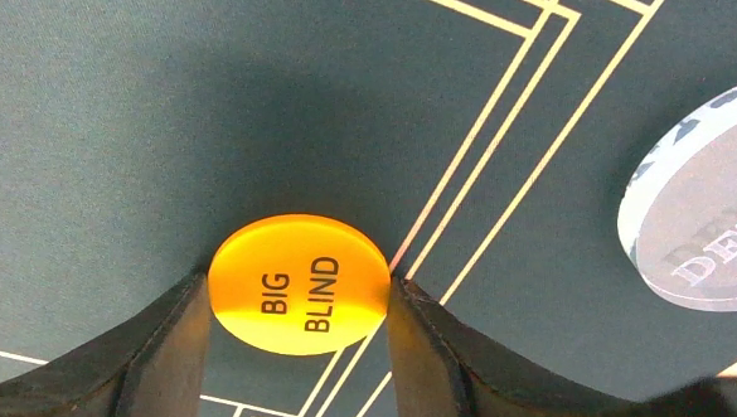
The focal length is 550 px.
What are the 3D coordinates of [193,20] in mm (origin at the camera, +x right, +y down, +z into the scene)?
(-34, -36, 103)

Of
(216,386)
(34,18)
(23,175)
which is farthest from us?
(216,386)

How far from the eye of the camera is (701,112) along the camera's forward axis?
12.4 centimetres

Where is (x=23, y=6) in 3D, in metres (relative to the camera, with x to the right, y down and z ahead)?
(-0.066, -0.039, 0.098)

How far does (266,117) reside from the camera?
117mm

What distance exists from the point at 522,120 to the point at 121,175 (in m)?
0.09

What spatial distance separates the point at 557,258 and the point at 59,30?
12.8 cm

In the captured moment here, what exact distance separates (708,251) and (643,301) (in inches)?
1.05

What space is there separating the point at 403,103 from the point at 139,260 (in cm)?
7.8

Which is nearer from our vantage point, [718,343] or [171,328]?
[171,328]

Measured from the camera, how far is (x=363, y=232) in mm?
138

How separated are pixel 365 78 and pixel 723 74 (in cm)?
7.4

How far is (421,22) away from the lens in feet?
0.35

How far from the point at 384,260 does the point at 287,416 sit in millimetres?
76

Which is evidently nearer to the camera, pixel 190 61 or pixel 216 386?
pixel 190 61

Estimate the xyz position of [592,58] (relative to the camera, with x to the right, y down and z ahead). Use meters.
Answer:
(0.045, -0.030, 0.116)

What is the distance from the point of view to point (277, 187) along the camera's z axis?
0.13 meters

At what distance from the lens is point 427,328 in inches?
4.15

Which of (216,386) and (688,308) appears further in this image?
(216,386)

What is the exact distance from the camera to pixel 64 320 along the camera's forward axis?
5.84 inches

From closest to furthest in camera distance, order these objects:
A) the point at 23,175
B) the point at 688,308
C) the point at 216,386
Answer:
the point at 23,175 → the point at 688,308 → the point at 216,386

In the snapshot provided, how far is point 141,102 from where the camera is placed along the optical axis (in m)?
0.11

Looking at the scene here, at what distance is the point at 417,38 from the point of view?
11.0 cm
